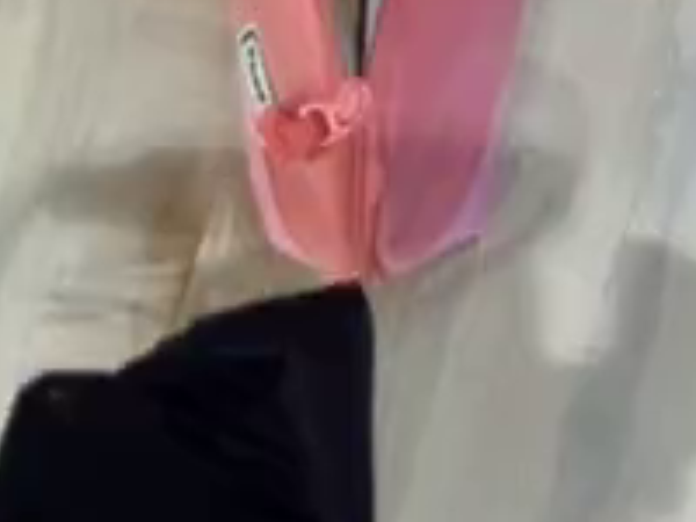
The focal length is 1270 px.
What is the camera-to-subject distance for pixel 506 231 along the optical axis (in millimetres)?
437

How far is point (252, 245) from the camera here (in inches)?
17.14

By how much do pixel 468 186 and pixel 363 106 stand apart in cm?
7.1

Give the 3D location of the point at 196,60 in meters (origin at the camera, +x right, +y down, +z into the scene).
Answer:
(-0.052, -0.069, 0.435)

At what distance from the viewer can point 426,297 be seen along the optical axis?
436mm

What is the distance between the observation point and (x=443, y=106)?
37.3 centimetres

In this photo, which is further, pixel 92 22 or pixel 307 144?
pixel 92 22

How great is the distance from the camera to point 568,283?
437mm

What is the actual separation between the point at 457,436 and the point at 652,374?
0.071 meters

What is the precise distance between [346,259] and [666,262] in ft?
0.402

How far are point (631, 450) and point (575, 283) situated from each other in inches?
2.38

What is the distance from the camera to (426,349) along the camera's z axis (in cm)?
43.6

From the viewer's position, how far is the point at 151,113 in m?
0.435

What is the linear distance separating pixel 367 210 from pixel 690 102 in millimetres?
144

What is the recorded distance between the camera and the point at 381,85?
345mm

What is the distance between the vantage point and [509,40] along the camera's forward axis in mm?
394

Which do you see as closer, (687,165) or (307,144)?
(307,144)

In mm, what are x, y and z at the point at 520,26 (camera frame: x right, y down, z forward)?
(55, -74, 399)

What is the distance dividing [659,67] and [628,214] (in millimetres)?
52

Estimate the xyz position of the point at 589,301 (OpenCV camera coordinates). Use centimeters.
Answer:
(8.4, 1.4, 43.7)

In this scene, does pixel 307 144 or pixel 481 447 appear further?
pixel 481 447
